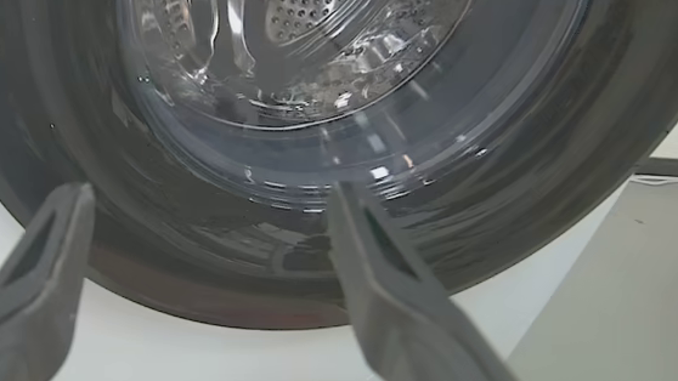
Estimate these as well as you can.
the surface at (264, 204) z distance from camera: 0.416 metres
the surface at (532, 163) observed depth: 0.459 metres
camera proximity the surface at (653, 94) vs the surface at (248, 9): the surface at (248, 9)
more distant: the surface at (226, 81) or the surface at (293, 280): the surface at (293, 280)
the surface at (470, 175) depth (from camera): 0.459 metres
